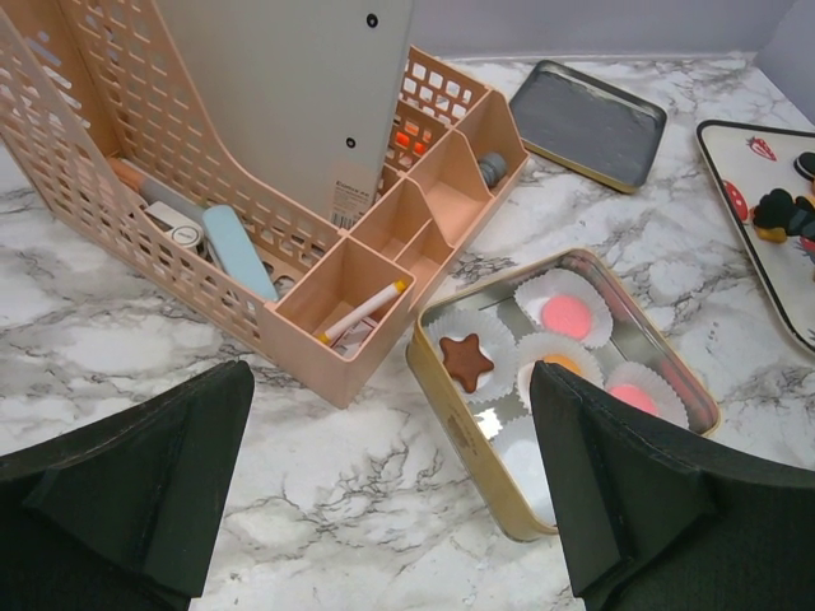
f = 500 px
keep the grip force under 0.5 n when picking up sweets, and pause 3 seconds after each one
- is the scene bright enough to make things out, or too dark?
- bright enough
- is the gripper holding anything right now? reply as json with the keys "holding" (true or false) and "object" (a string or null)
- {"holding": false, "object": null}
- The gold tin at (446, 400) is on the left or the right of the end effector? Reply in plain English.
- Should be right.
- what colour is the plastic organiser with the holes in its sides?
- peachy pink
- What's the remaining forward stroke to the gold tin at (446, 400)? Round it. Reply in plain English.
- About 0.10 m along the axis.
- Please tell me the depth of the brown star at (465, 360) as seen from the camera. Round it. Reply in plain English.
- Its depth is about 0.41 m.
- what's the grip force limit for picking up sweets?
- the grip force should stay under 0.5 n.
